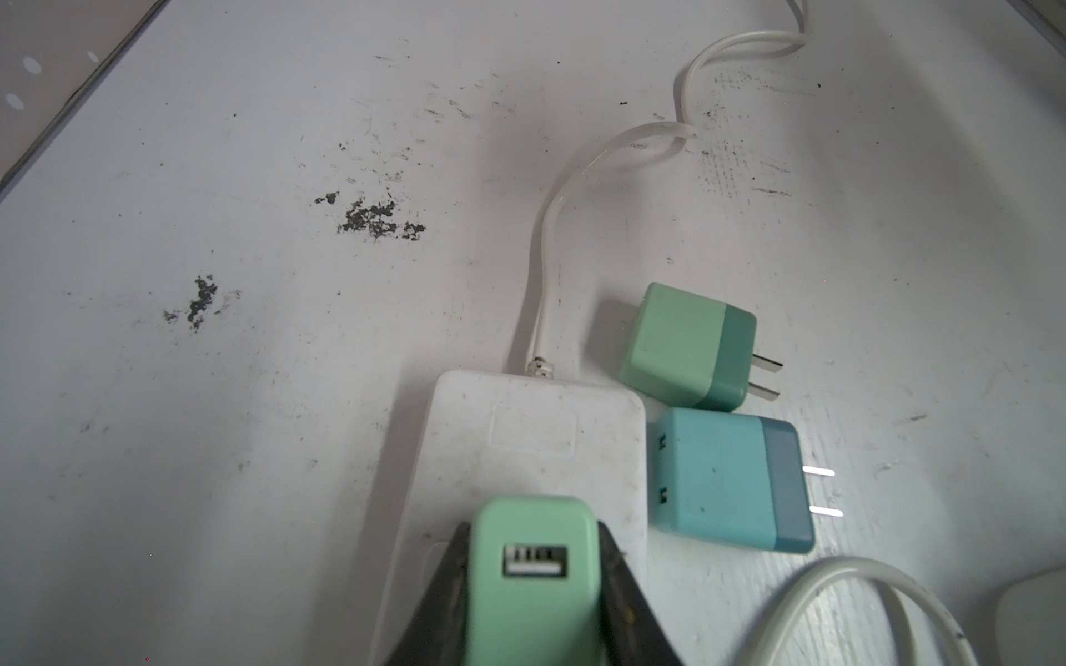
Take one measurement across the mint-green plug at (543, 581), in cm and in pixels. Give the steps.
Actual size ≈ 2.6 cm
Endpoints: (467, 581), (600, 581)
Size in pixels = 600 − 467 = 133 px
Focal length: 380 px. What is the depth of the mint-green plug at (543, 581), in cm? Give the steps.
Distance = focal length × actual size ÷ size in pixels = 380 × 2.6 ÷ 133 = 7.4 cm
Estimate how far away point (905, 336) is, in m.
0.180
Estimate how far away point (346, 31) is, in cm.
29.0
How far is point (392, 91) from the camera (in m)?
0.258
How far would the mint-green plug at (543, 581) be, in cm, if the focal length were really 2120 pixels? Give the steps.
Distance = focal length × actual size ÷ size in pixels = 2120 × 2.6 ÷ 133 = 41.4 cm
